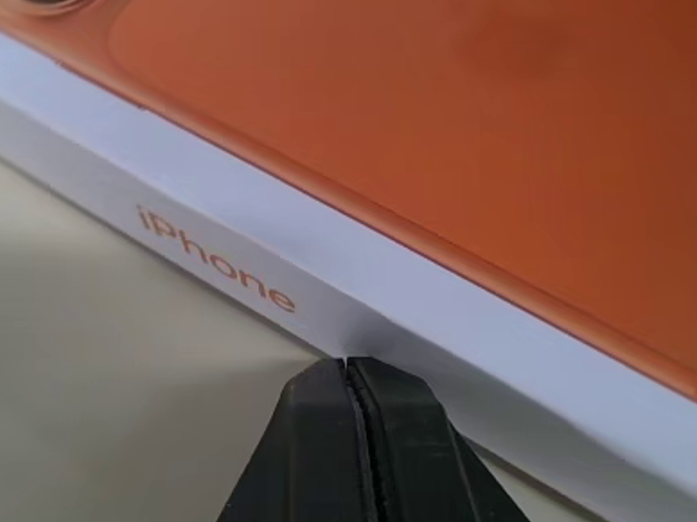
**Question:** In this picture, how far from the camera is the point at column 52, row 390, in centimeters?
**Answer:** 10.0 centimeters

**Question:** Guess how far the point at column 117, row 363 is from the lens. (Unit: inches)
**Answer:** 4.1 inches

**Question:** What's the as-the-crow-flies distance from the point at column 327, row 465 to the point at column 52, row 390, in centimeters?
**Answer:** 5.4 centimeters

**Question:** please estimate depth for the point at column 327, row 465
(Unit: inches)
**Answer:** 2.6 inches

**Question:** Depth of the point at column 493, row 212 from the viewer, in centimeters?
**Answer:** 8.9 centimeters

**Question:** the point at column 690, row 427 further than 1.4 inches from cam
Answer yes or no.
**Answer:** Yes

